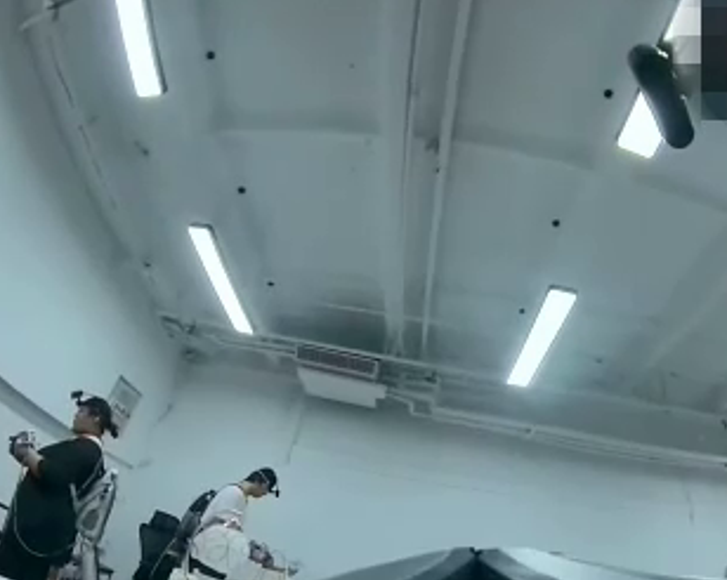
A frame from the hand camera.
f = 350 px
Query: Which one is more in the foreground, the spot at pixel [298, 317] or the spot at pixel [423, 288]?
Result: spot at pixel [423, 288]
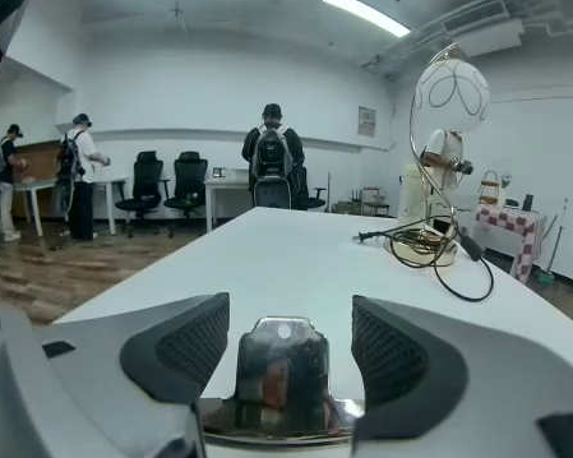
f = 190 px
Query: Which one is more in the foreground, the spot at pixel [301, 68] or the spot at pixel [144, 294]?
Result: spot at pixel [144, 294]
